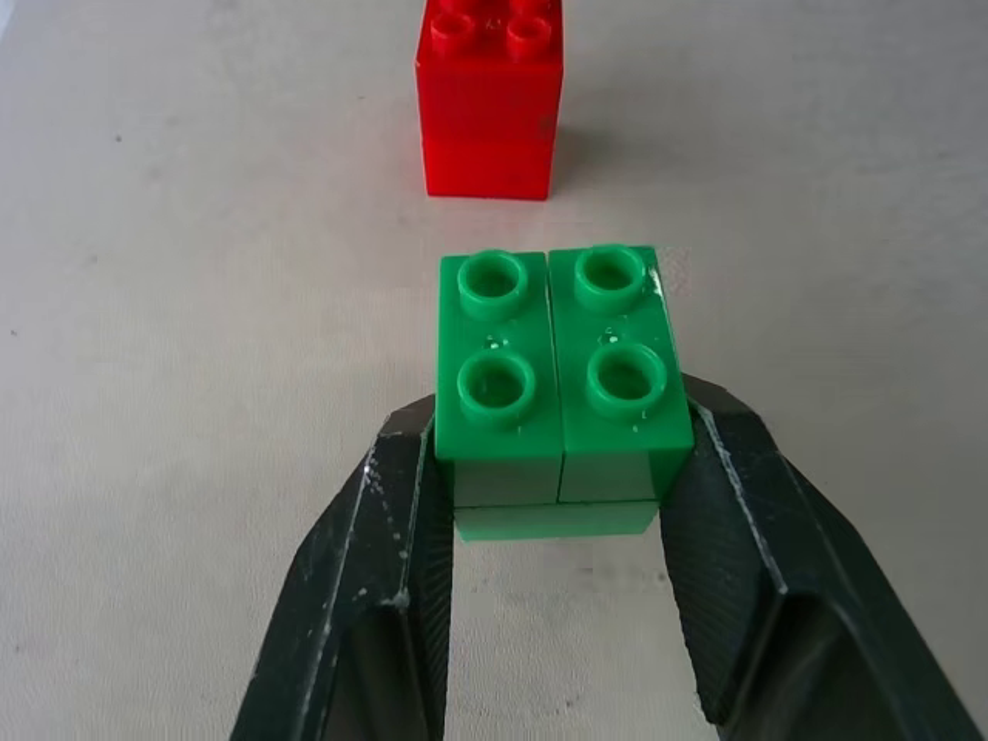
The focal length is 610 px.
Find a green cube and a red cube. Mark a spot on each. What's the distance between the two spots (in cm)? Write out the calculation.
Green cube: at (567, 380), depth ≈ 8.1 cm
Red cube: at (490, 96), depth ≈ 13.3 cm
Offset across the image ≈ 6.2 cm
Depth offset = 13.3 - 8.1 = 5.2 cm
Straight-line distance = sqrt(offset across the image^2 + depth offset^2) = sqrt(6.2^2 + 5.2^2) = 8.1 cm
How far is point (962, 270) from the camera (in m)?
0.143
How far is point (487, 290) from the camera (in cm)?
8.9
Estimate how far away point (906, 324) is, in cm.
13.4
